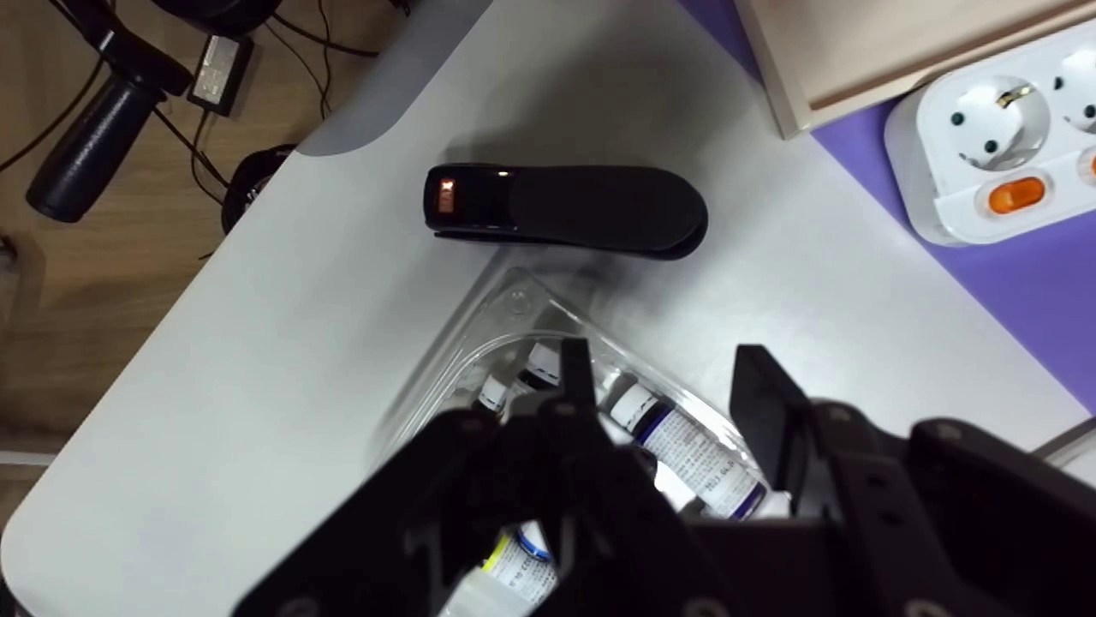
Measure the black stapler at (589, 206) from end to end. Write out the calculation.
Physical size: about 12.8 cm
Edge pixels: (425, 190), (708, 218)
Size in pixels = sqrt((708 - 425)^2 + (218 - 190)^2) = 284 px
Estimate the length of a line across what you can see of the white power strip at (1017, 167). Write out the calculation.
Physical size: about 7.3 cm
Edge pixels: (983, 60), (1037, 227)
Size in pixels = sqrt((1037 - 983)^2 + (227 - 60)^2) = 176 px
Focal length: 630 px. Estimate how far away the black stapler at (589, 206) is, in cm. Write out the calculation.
Distance from the camera = focal length * physical size / size in pixels = 630 * 12.8 / 284 = 28.4 cm
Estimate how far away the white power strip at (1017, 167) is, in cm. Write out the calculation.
Distance from the camera = focal length * physical size / size in pixels = 630 * 7.3 / 176 = 26.1 cm
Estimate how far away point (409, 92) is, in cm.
32.8
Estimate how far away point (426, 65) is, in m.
0.326
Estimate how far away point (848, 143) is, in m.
0.305
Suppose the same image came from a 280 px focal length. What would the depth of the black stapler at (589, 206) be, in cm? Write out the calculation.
Distance from the camera = focal length * physical size / size in pixels = 280 * 12.8 / 284 = 12.6 cm
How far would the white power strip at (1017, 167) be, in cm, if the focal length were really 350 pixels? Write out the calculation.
Distance from the camera = focal length * physical size / size in pixels = 350 * 7.3 / 176 = 14.5 cm
